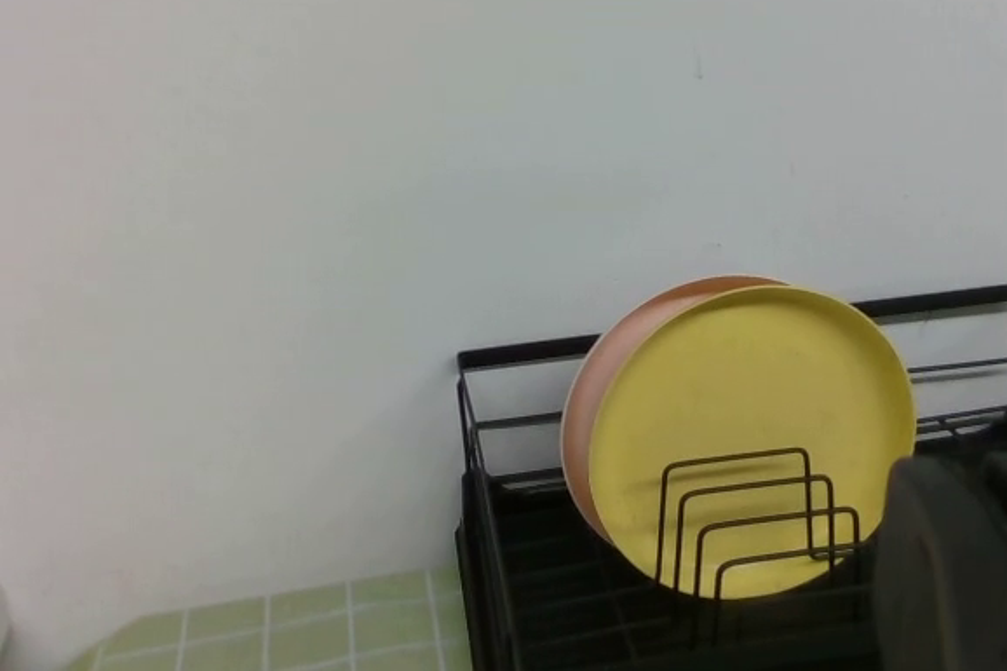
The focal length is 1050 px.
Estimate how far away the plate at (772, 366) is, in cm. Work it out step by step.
Real span ≈ 18.6 cm
Opposite edges: (683, 589), (816, 294)
Span in the image = sqrt((816 - 683)^2 + (589 - 294)^2) = 324 px
Distance = focal length * real span / span in the image = 1050 * 18.6 / 324 = 60.3 cm
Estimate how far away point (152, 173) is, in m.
0.585
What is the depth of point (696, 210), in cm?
65.6
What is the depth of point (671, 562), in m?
0.605
